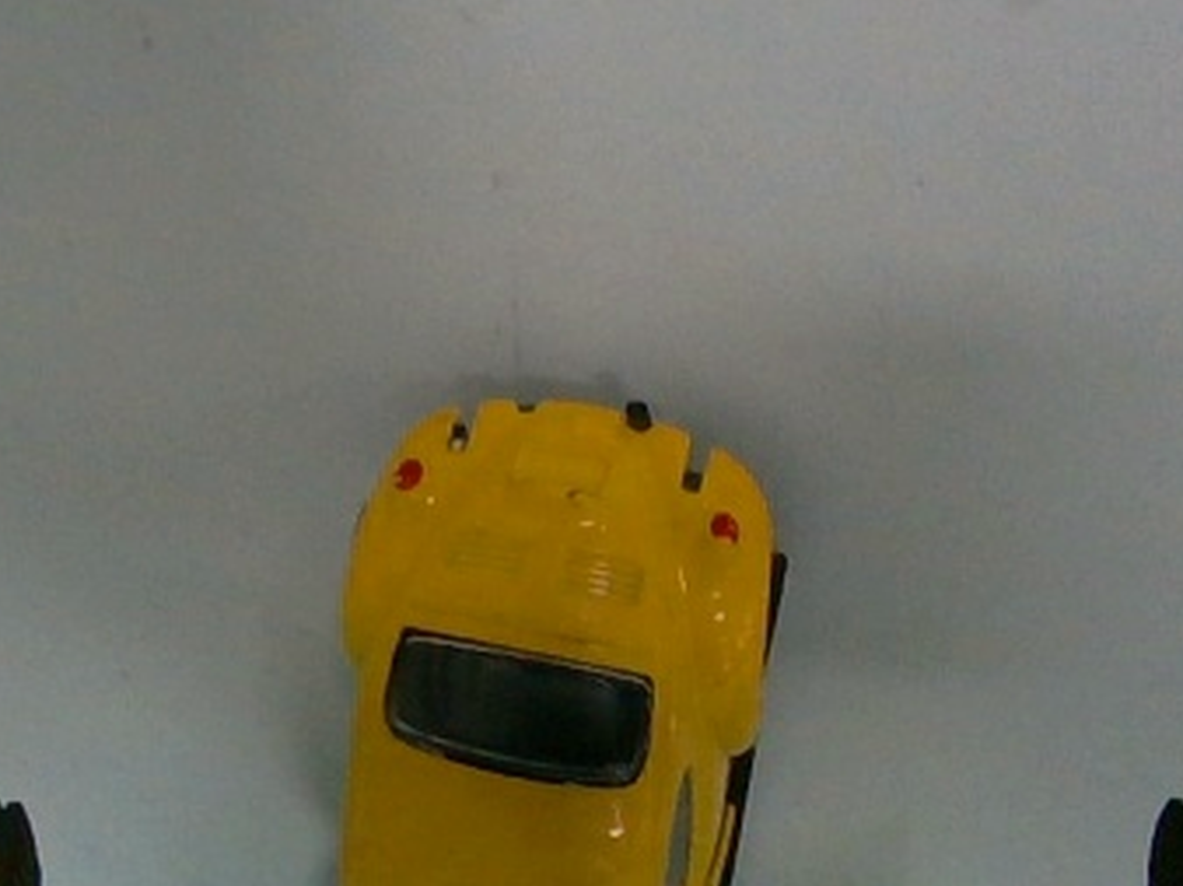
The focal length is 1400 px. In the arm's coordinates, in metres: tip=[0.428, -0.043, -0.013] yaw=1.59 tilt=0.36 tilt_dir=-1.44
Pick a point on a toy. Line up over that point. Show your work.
Toy: at (561, 583)
Spot straight below the gripper: (686, 535)
Error right in the picture ≈ -0.011 m
Error up in the picture ≈ -0.005 m
Picture right, in the arm's axes = (cos(yaw), sin(yaw)) = (cos(1.59), sin(1.59)) = (-0.019, 1.000)
Picture up, in the arm's axes = (-sin(yaw), cos(yaw)) = (-1.000, -0.019)
Move = error right * picture right + error up * picture up = -0.011 * (-0.019, 1.000) + (-0.005) * (-1.000, -0.019) = (0.005, -0.011) m
New position = tip + move = (0.428, -0.043) + (0.005, -0.011) = (0.433, -0.054) m
Distance to move = sqrt(0.005^2 + (-0.011)^2) = 0.012 m
Lined up before moving (within 0.02 m)? 0.012 < 0.02, so yes
